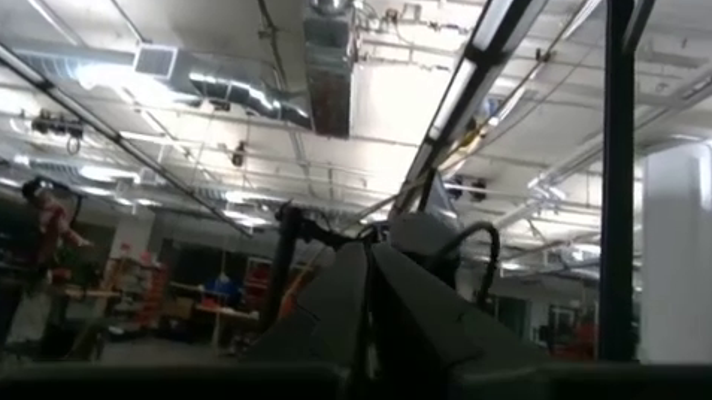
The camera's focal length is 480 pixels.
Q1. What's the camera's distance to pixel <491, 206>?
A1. 5.24 m.

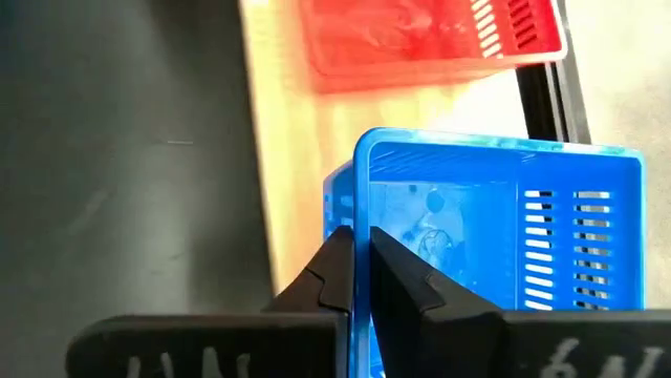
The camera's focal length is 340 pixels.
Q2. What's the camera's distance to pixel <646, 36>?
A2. 1.39 m.

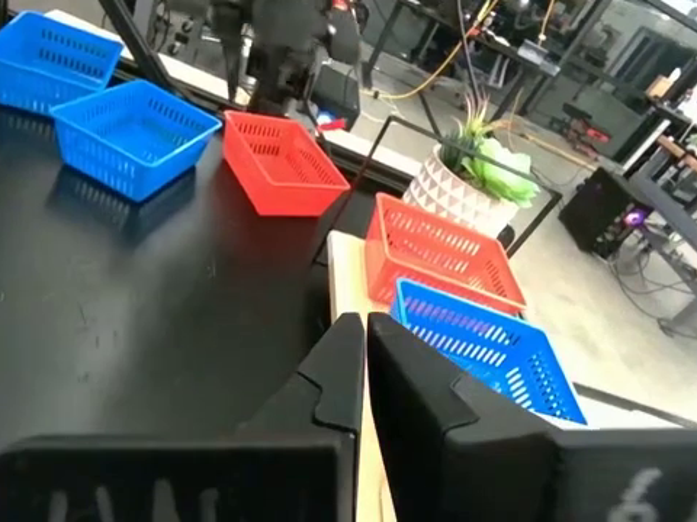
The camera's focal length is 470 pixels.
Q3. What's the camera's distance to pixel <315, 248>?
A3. 0.54 m.

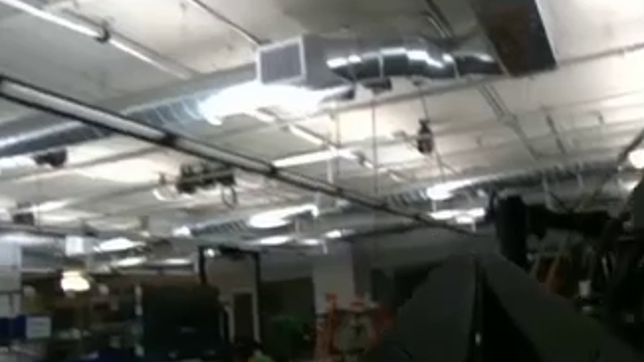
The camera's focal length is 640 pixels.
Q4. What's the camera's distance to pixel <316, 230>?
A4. 5.48 m.

